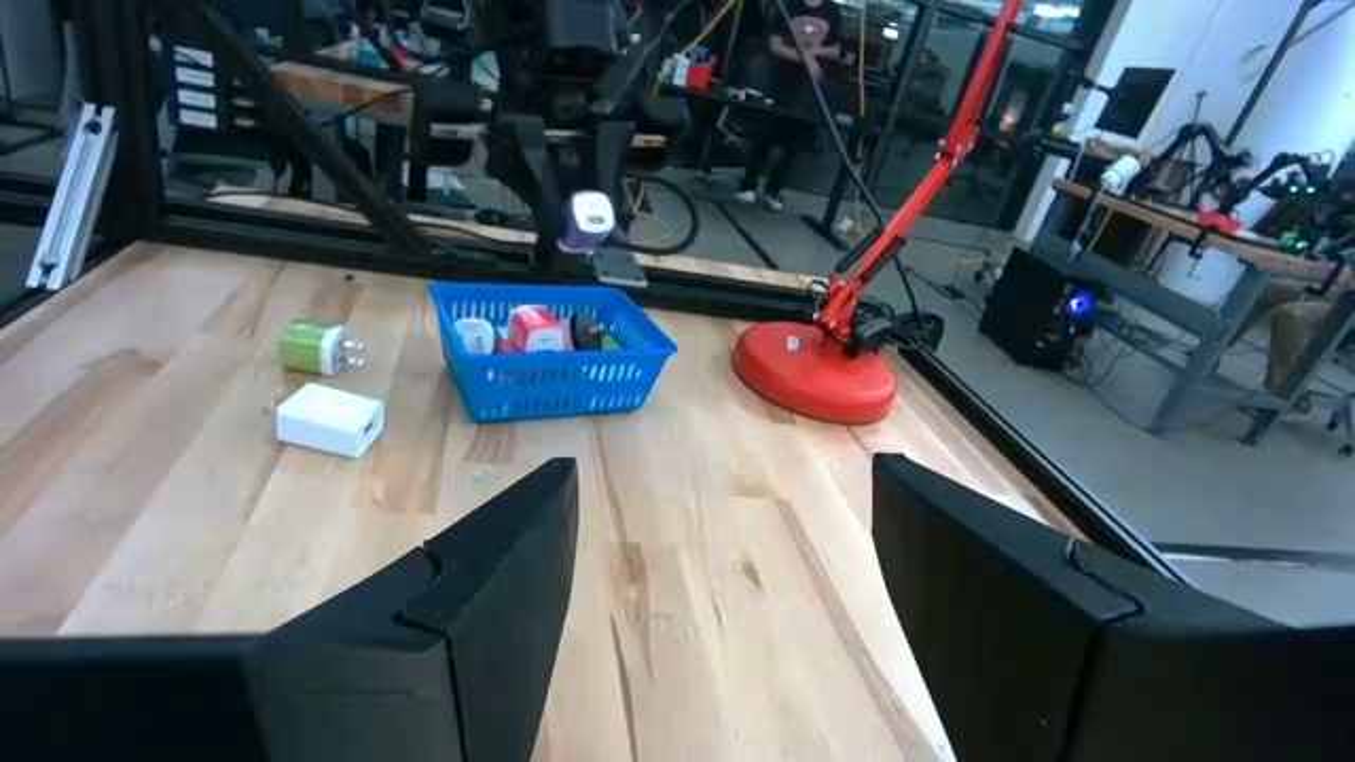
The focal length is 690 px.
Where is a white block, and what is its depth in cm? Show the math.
Position in the image: (331, 422)
Edge pixels: (323, 449), (336, 389)
Size in the image = sqrt((336 - 323)**2 + (449 - 389)**2) = 61 px
True size ~ 3.6 cm
Distance from the camera = focal length * true size / size in the image = 690 * 3.6 / 61 = 40.7 cm
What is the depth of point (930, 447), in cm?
56.7
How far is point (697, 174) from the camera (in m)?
4.653
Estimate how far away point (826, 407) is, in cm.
56.2
